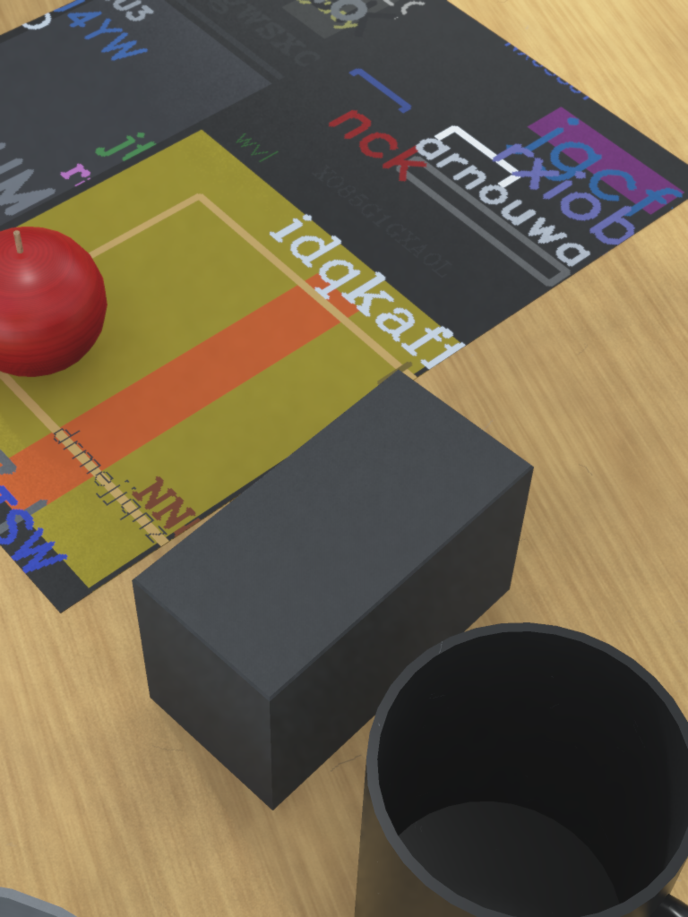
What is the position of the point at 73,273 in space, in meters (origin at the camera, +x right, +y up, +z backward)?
(-0.108, 0.074, -0.612)

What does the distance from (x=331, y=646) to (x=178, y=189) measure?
12.26 inches

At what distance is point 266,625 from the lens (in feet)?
1.579

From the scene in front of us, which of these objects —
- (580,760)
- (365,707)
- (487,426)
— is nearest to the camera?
(580,760)

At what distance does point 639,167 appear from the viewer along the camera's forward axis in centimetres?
73.5

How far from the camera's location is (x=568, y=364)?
2.154 ft

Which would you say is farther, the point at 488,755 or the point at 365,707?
the point at 365,707

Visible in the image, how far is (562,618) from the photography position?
0.578m

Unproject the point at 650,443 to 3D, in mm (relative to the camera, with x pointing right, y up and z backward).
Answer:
(126, 6, -631)

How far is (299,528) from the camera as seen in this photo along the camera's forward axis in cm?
50.5

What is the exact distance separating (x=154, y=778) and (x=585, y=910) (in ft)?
0.502

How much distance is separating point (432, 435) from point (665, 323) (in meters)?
0.187

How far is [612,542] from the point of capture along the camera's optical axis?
600 mm

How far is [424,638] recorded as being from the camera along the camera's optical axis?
54.1 cm

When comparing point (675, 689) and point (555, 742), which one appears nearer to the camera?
point (555, 742)

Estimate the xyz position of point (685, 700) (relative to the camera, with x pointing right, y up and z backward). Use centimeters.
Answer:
(12.4, -8.8, -55.7)

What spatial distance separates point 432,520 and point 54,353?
0.191m

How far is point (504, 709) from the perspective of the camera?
475 millimetres

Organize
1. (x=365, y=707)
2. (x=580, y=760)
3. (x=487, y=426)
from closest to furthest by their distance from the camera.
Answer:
(x=580, y=760) → (x=365, y=707) → (x=487, y=426)

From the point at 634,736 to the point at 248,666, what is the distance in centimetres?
11.8

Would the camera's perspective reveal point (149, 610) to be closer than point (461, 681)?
No

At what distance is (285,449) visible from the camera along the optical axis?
2.047ft

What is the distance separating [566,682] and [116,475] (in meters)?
0.231
